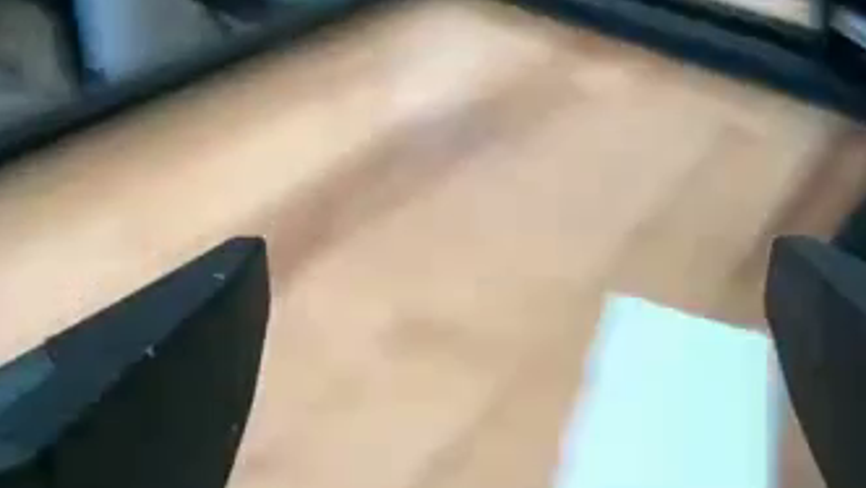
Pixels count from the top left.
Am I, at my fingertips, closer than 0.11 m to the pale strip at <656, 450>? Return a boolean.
False
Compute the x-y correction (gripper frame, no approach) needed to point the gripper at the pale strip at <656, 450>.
Right: 0.049 m, down: 0.106 m
